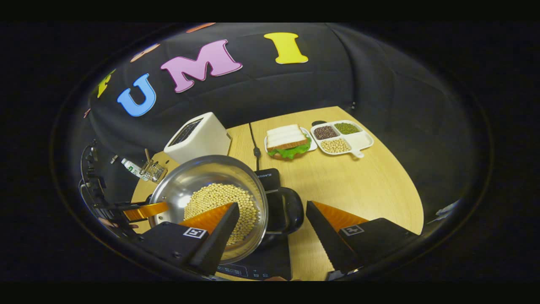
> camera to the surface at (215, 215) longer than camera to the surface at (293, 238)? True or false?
false
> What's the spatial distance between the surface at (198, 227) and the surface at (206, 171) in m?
0.153 m or so.
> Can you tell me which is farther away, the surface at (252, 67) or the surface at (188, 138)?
The surface at (252, 67) is further away.
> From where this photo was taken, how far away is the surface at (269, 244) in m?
That's 0.151 m.
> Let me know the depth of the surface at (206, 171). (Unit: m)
Estimated at 0.212 m.
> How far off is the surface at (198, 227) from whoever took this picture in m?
I'd say 0.077 m.
